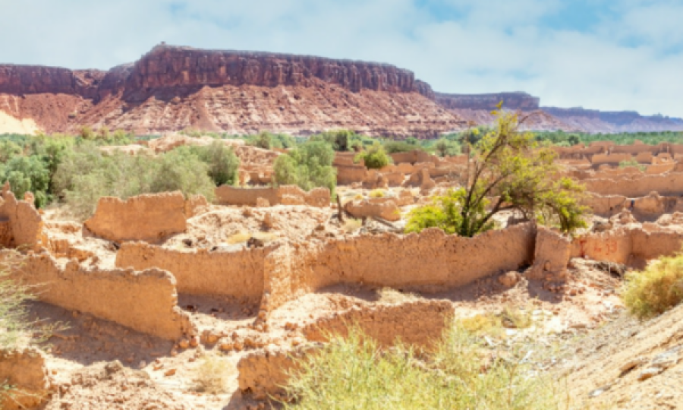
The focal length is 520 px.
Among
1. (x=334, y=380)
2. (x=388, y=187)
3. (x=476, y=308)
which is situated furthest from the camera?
(x=388, y=187)

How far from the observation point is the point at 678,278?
286 inches

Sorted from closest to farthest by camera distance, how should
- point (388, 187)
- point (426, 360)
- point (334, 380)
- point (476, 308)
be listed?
point (334, 380), point (426, 360), point (476, 308), point (388, 187)

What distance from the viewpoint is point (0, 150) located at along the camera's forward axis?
31.2m

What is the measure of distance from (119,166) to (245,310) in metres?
16.1

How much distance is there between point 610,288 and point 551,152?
4314 millimetres

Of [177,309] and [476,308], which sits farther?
[476,308]

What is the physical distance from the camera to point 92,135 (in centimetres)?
4894

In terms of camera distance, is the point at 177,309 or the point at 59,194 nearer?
the point at 177,309

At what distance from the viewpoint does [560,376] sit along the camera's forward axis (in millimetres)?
5328

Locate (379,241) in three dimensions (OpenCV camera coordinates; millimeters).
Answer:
(758, 713, 10352)

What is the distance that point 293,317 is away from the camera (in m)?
8.81

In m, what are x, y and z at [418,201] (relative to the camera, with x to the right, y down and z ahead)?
(3.82, -0.17, 25.94)

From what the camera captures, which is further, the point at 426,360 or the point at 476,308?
the point at 476,308

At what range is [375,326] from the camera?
7.38 m

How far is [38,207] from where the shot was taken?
22750 millimetres

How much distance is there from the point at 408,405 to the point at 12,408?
15.9 ft

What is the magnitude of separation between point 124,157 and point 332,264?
1672cm

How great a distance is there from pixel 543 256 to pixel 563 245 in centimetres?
44

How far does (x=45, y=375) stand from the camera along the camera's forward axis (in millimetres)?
5840

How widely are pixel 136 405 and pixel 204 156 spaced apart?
23.6 metres

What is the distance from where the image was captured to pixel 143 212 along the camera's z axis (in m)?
14.5

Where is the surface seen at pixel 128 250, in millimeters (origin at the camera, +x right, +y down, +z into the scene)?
(-4116, 873, 10117)
